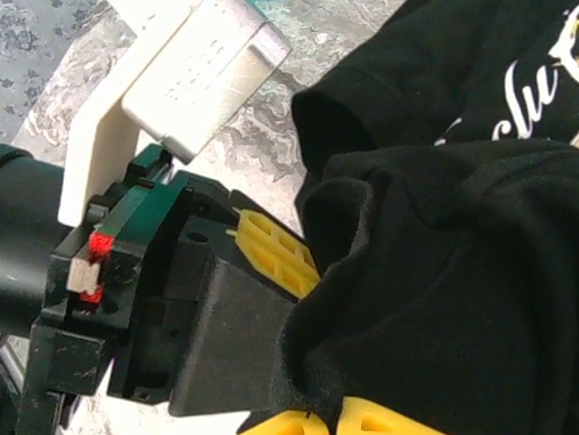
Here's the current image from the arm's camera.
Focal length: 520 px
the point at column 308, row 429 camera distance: 0.079 meters
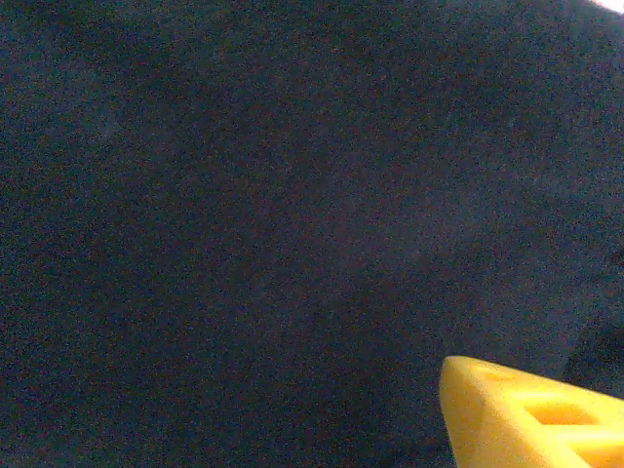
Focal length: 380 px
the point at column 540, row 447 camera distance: 0.055 meters
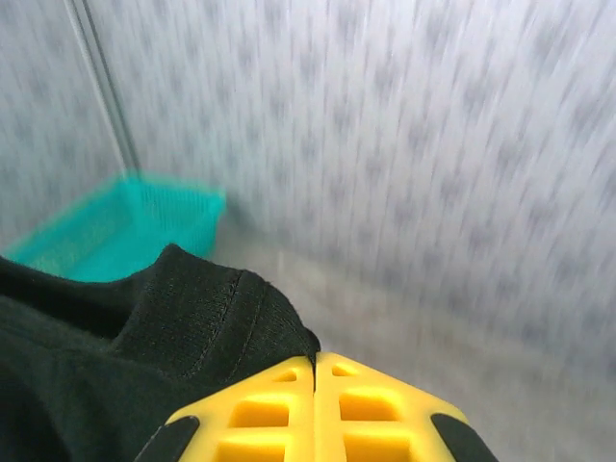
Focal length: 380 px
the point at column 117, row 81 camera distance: 0.784 meters
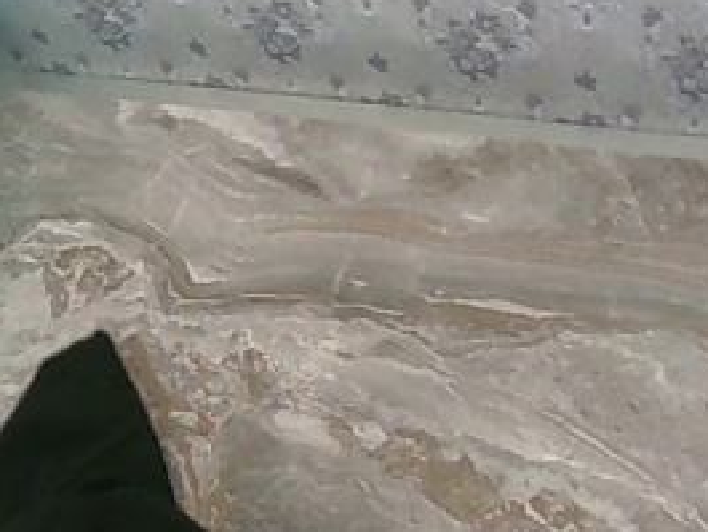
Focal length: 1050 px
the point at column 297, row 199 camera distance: 0.590 meters
